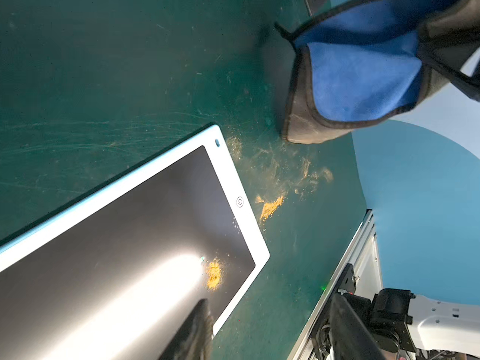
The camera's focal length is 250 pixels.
[INFO] in-plane offset from the tool axis to the cloth at x=355, y=72 (inches; use signs: + is left and down): -3.8, -1.4
[INFO] range to the powder at x=213, y=274 from gripper tips (inches): 8.0
[INFO] TCP to the cloth at x=355, y=72 along tool axis (inches): 9.2
